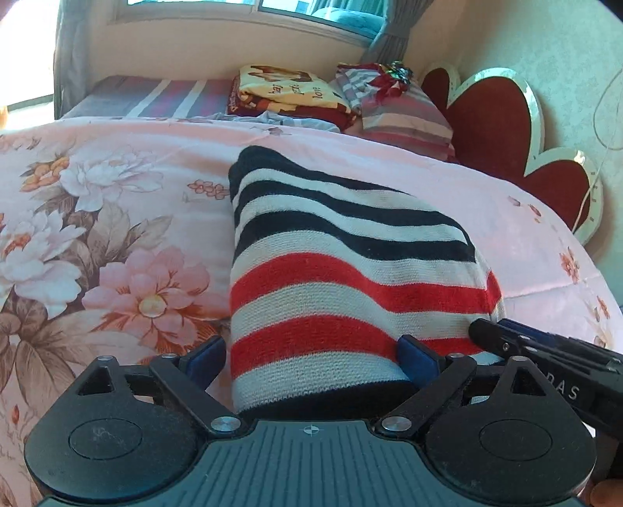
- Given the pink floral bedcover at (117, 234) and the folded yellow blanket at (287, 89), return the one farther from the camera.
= folded yellow blanket
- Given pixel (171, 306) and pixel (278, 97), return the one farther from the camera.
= pixel (278, 97)
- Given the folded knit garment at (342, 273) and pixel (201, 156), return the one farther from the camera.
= pixel (201, 156)
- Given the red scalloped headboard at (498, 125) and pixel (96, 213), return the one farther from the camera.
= red scalloped headboard at (498, 125)
